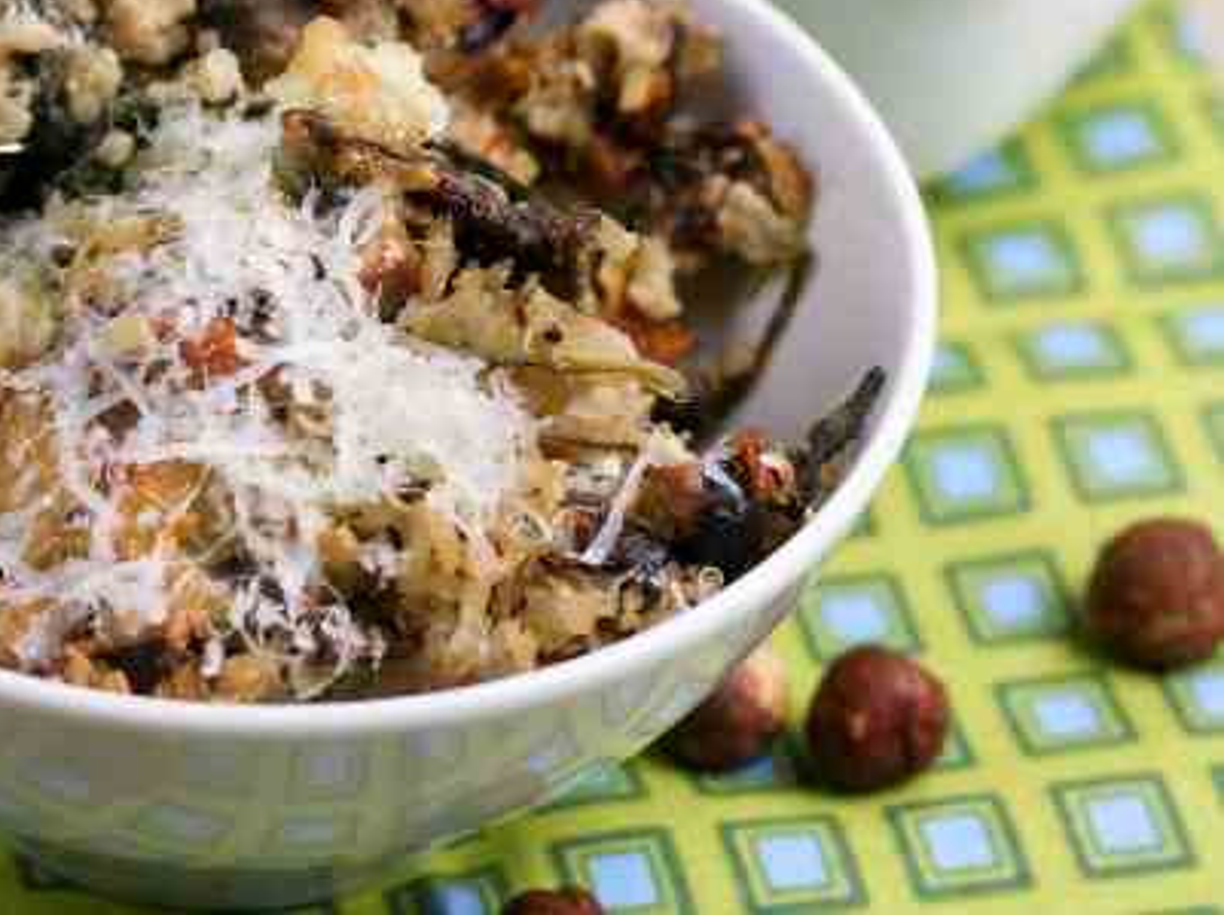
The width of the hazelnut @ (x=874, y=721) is 0.014 m.
